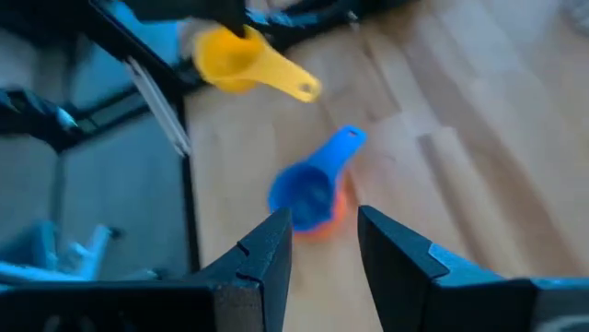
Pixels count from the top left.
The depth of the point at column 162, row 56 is 47.1 cm.
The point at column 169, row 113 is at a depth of 46.3 cm.
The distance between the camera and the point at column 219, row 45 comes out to 31.8 cm.
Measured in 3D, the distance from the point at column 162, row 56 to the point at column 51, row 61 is 270.3 cm.
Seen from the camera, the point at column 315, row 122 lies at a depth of 42.1 cm.
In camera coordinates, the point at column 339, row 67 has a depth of 43.9 cm.
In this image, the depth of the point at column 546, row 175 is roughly 30.8 cm.
